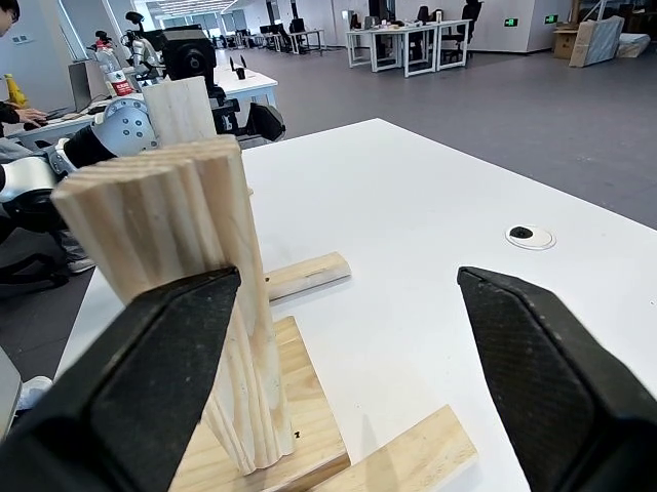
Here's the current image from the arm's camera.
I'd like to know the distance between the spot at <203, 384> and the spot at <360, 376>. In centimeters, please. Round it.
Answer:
20 cm
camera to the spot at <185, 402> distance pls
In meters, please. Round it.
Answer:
0.07 m
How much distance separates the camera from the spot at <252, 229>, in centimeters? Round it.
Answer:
10 cm
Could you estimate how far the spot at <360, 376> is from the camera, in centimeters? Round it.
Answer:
26 cm
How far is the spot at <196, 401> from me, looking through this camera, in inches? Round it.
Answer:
3 in
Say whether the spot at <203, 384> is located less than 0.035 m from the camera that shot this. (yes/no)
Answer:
no
